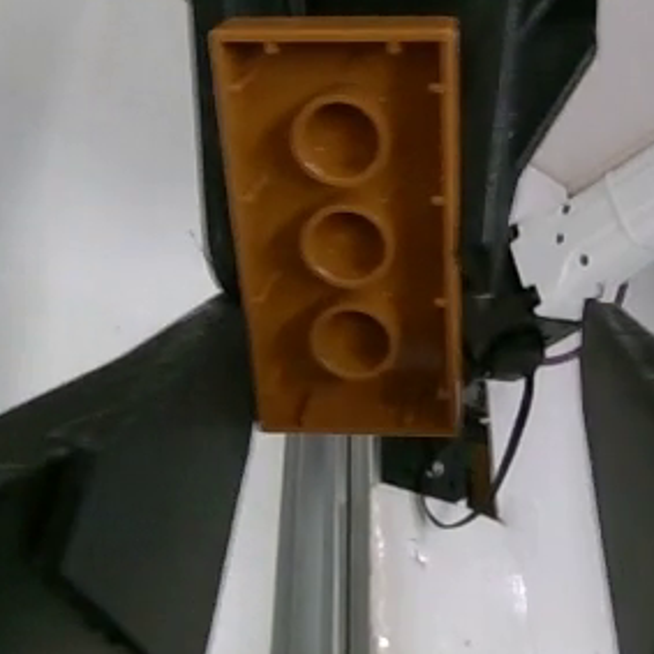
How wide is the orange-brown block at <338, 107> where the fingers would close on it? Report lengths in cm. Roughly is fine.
3 centimetres
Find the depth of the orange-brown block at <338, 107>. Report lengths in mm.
125 millimetres
